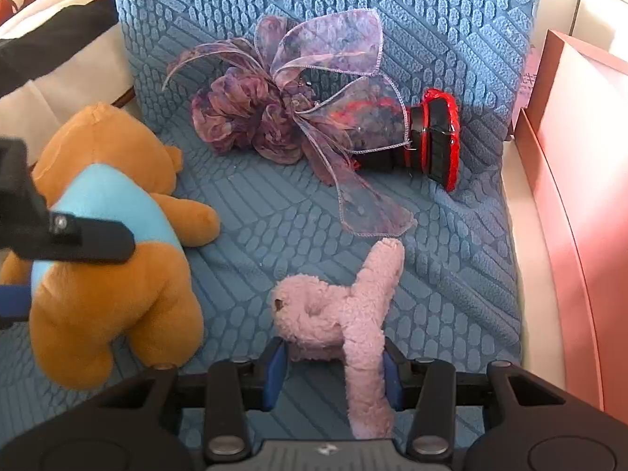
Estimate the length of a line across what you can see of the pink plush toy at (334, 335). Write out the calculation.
Real size ≈ 4.0 cm
Edges: (278, 332), (384, 339)
Size in pixels = √((384 - 278)² + (339 - 332)²) = 106 px
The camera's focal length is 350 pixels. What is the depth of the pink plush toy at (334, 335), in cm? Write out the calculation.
Depth = focal length · real size / size in pixels = 350 · 4.0 / 106 = 13.2 cm
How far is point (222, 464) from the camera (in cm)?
5.5
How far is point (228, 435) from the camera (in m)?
0.062
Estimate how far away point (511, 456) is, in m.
0.052
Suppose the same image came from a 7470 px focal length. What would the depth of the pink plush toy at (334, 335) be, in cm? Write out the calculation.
Depth = focal length · real size / size in pixels = 7470 · 4.0 / 106 = 281.9 cm
